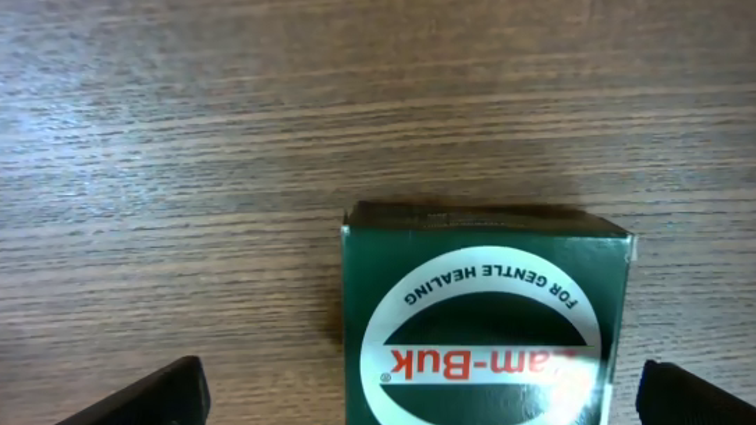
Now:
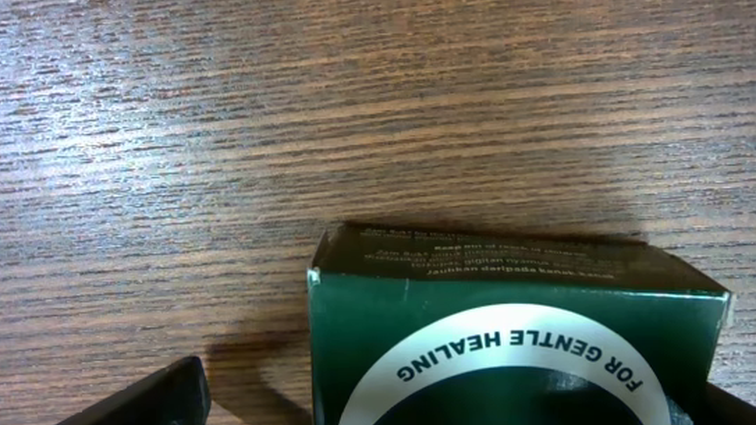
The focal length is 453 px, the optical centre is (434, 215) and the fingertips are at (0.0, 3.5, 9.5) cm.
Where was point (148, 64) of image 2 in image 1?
[199, 71]
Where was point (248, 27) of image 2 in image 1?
[277, 46]
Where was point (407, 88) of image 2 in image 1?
[391, 93]
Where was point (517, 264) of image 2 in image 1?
[485, 221]
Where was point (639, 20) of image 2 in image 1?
[559, 49]
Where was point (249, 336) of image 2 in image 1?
[265, 282]
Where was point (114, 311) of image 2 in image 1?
[158, 261]
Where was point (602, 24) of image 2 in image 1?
[533, 51]
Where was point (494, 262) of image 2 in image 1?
[470, 221]
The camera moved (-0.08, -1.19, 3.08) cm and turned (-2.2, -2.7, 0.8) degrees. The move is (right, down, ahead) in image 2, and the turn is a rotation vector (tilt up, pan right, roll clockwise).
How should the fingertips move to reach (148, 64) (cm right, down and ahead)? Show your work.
Same point in image 1: (199, 71)
Lens distortion: small
With the camera's turn undone = (199, 71) rotated by (2.2, 2.7, -0.8) degrees = (221, 58)
Shift in x = 221 − 148 = 73 px
Pixels from centre = 221 − 434 = -213 px
Depth = (focal length × move right − pixels from centre × move ahead) / shift = (453 × (-0.08) − (-213) × 3.08) / 73 = (-36.24 − (-656.04)) / 73 = 619.8 / 73 = 8.5 cm
Right of the camera = (x − centre x) × depth / focal length = (148 − 434) × 8.5 / 453 = -5.4 cm
Down from the camera = (y − centre y) × depth / focal length = (64 − 215) × 8.5 / 453 = -2.8 cm
Offset = (right, down, depth) − fingertips = (-5.4, -2.8, 8.5) − (0.0, 3.5, 9.5) = (-5.4, -6.3, -1.0) cm
Between the fingers? no
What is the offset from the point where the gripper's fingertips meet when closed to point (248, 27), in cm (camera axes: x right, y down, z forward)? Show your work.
Same point in image 1: (277, 46)
Lens distortion: small
With the camera's turn undone = (277, 46) rotated by (2.2, 2.7, -0.8) degrees = (296, 31)
Shift in x = 296 − 248 = 48 px
Pixels from centre = 296 − 434 = -138 px
Depth = (focal length × move right − pixels from centre × move ahead) / shift = (453 × (-0.08) − (-138) × 3.08) / 48 = (-36.24 − (-425.04)) / 48 = 388.8 / 48 = 8.1 cm
Right of the camera = (x − centre x) × depth / focal length = (248 − 434) × 8.1 / 453 = -3.3 cm
Down from the camera = (y − centre y) × depth / focal length = (27 − 215) × 8.1 / 453 = -3.4 cm
Offset = (right, down, depth) − fingertips = (-3.3, -3.4, 8.1) − (0.0, 3.5, 9.5) = (-3.3, -6.9, -1.4) cm
Between the fingers? no
